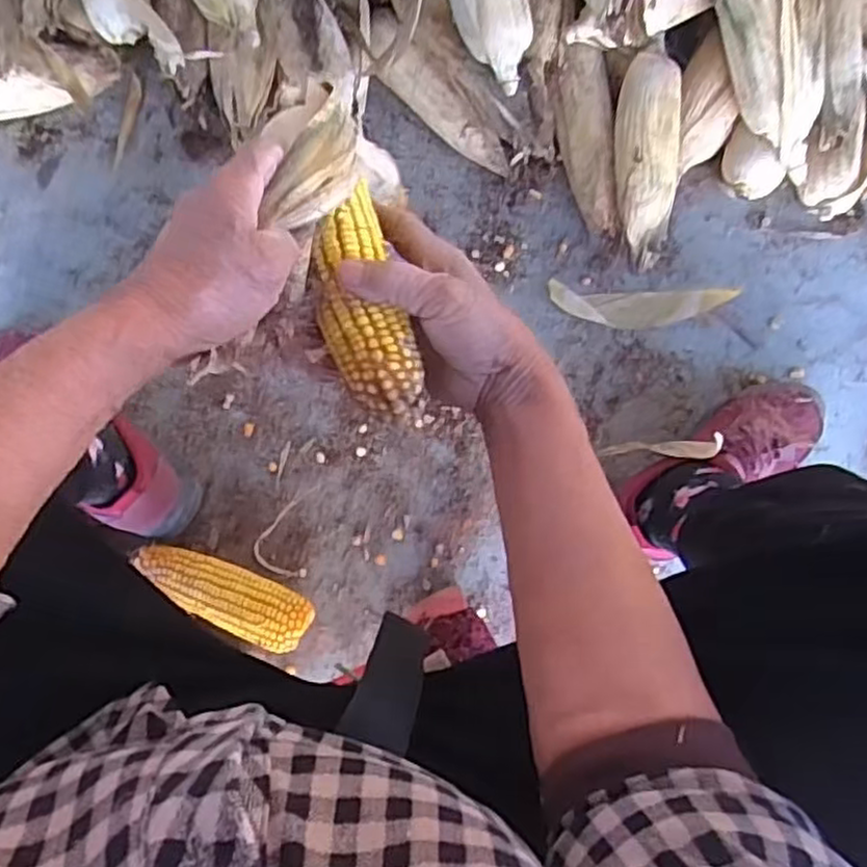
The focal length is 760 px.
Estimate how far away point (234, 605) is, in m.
0.672
